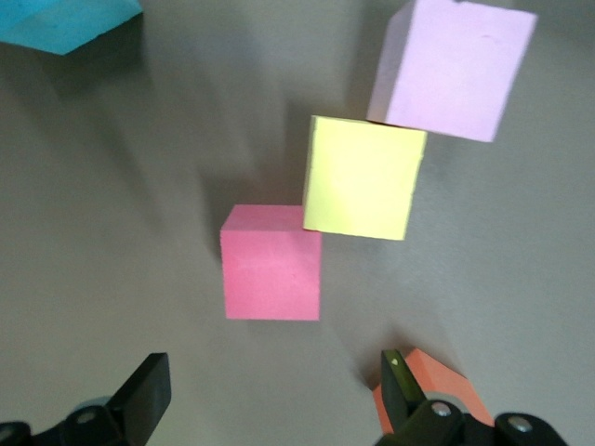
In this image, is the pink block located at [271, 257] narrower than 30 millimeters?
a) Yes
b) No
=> b) No
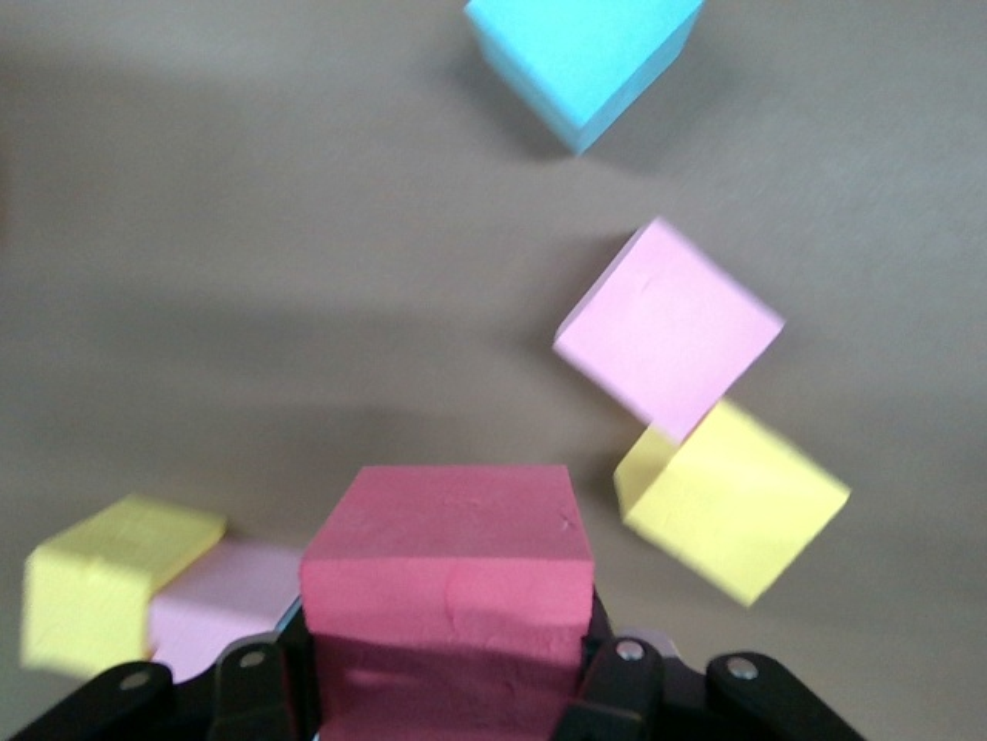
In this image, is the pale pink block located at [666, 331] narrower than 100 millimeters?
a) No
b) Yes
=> b) Yes
